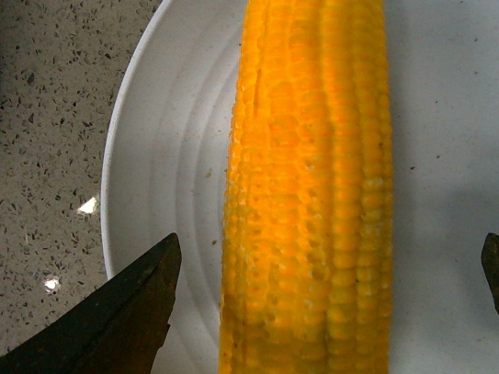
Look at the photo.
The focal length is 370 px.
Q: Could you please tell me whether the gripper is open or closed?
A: The gripper is open.
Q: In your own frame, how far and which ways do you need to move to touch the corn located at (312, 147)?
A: Left: 4 mm, up: 30 mm, back: 1 mm
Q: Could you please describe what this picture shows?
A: A yellow ear of corn lies on a white plate on a speckled grey surface, with dark gripper fingers visible at the left and right edges.
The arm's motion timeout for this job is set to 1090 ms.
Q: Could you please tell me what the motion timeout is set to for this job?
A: The motion timeout is set to 1090 ms.
